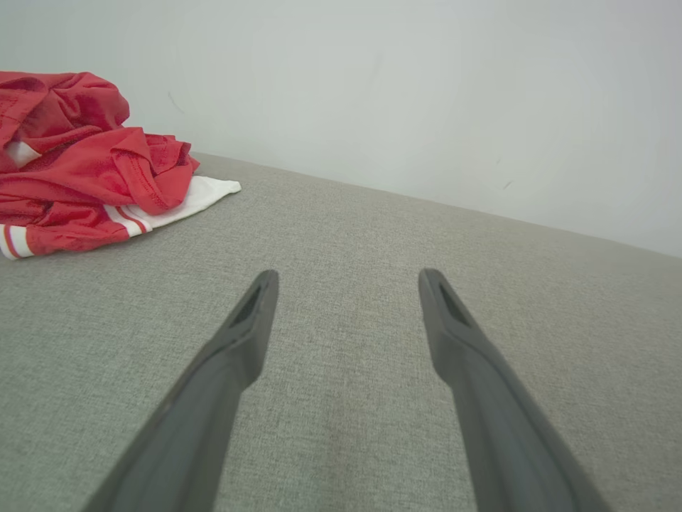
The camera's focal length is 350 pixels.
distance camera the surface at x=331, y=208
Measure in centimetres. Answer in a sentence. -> In camera coordinates, the surface at x=331, y=208 has a depth of 36.8 centimetres.
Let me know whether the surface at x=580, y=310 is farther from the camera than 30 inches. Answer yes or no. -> No.
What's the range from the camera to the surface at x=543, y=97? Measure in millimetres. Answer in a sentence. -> Seen from the camera, the surface at x=543, y=97 lies at a depth of 526 millimetres.
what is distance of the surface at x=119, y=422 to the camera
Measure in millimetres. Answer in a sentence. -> From the viewpoint of this photo, the surface at x=119, y=422 is 167 millimetres away.
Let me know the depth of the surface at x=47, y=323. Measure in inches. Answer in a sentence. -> The distance from the camera to the surface at x=47, y=323 is 8.0 inches.
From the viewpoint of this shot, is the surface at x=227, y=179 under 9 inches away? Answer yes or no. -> No.
